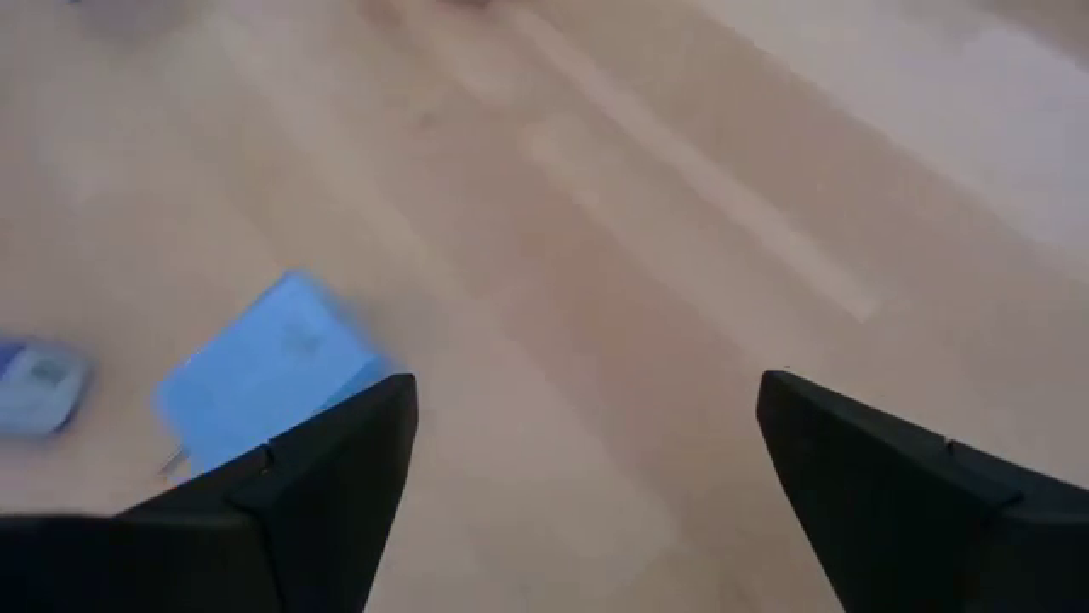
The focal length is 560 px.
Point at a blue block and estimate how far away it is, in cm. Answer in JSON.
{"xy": [293, 358], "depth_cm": 15.7}
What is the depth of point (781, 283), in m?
0.18
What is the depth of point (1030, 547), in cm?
5.4
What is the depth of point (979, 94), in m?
0.19
